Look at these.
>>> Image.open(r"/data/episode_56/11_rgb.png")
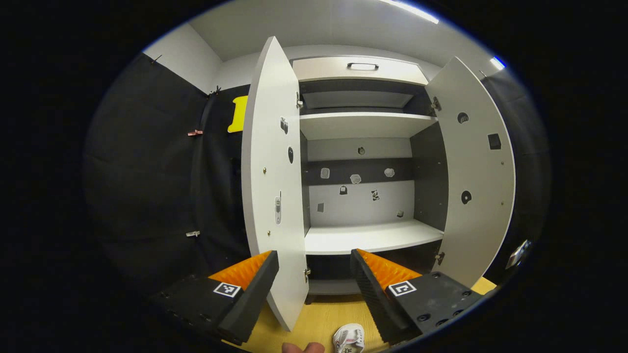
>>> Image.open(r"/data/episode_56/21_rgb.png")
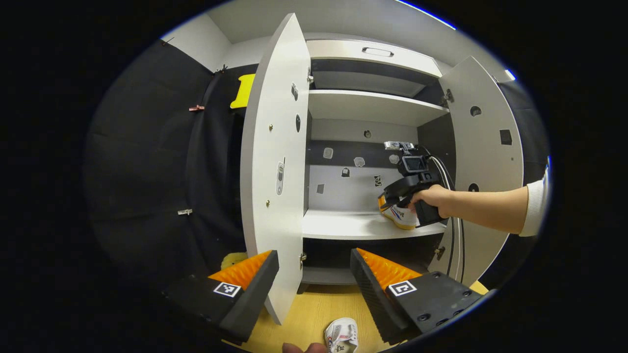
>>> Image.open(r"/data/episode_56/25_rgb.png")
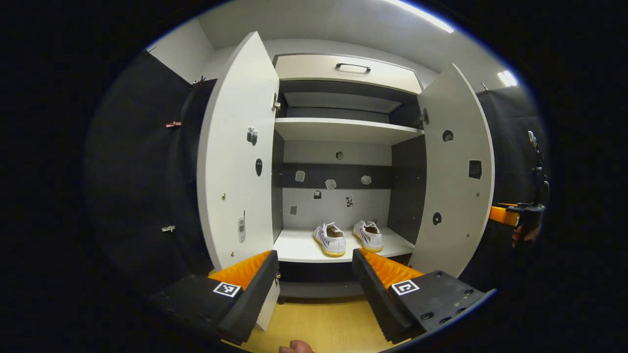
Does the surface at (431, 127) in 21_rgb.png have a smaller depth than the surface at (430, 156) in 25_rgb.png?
no
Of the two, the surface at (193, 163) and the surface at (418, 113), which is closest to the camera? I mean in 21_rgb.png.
the surface at (418, 113)
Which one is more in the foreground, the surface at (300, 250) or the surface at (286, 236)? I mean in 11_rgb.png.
the surface at (286, 236)
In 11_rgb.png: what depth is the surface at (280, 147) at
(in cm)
27.8cm
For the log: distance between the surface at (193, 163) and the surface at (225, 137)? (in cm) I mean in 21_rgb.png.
27.5cm
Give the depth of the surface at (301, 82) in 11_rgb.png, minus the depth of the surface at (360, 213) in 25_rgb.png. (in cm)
-20.5cm
